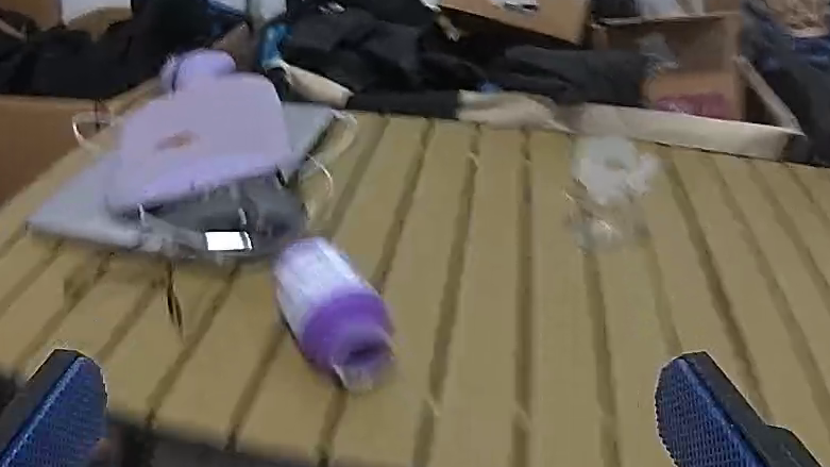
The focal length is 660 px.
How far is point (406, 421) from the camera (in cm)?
38.9
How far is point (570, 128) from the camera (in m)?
0.799
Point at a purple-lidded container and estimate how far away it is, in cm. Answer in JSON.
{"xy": [343, 331], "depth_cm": 40.1}
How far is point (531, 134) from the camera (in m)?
0.784
